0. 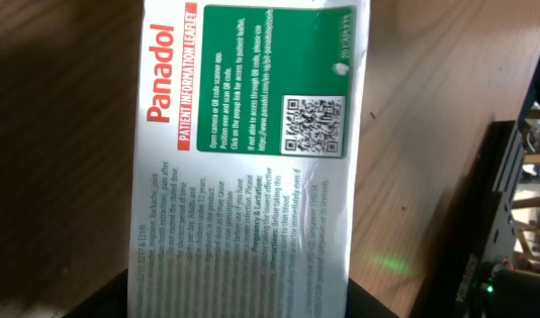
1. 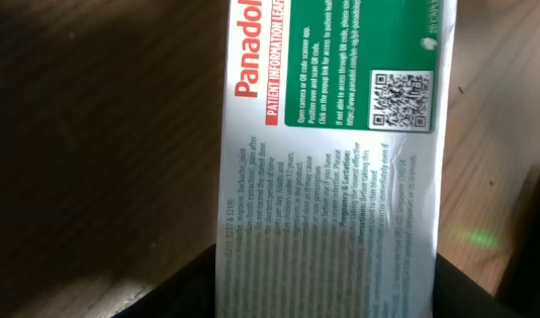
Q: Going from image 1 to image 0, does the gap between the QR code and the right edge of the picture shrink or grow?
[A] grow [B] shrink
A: [A] grow
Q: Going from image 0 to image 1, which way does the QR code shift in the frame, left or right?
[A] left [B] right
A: [B] right
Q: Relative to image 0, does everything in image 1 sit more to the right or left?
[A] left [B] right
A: [B] right
